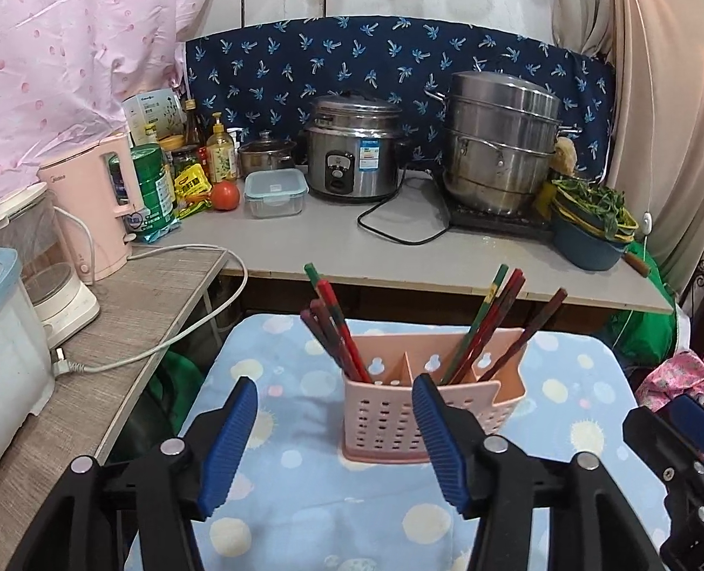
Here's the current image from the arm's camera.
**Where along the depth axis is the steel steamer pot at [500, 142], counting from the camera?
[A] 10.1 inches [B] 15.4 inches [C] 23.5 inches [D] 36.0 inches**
C

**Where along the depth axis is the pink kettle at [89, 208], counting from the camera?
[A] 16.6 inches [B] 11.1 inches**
A

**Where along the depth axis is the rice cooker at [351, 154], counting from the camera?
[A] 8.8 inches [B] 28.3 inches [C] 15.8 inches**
B

